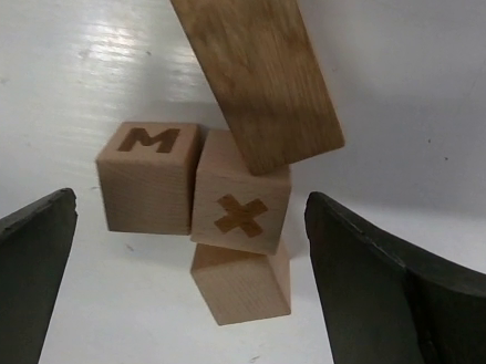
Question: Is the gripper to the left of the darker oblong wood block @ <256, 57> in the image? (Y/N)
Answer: Y

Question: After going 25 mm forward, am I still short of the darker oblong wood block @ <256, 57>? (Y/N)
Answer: N

